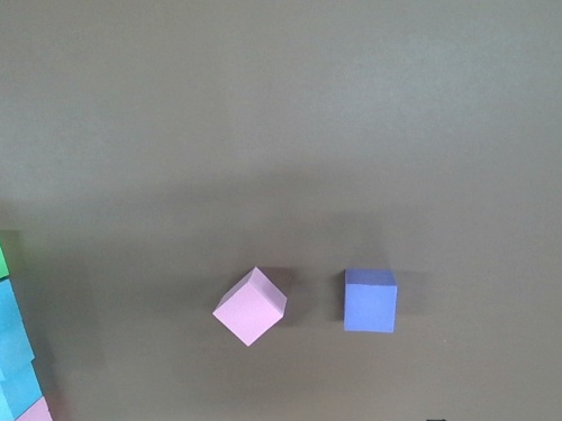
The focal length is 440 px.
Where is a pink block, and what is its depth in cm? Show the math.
Pixel: (254, 303)
Edge pixels: (230, 329), (274, 285)
Apparent size = sqrt((274 - 230)^2 + (329 - 285)^2) = 62 px
Actual size ≈ 7.6 cm
Depth = focal length * actual size / apparent size = 440 * 7.6 / 62 = 53.9 cm
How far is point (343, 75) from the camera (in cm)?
49.0
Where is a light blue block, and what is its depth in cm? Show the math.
Pixel: (370, 296)
Edge pixels: (370, 330), (371, 269)
Apparent size = sqrt((371 - 370)^2 + (330 - 269)^2) = 61 px
Actual size ≈ 7.6 cm
Depth = focal length * actual size / apparent size = 440 * 7.6 / 61 = 54.8 cm
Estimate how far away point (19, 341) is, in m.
0.59
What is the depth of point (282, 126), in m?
0.51
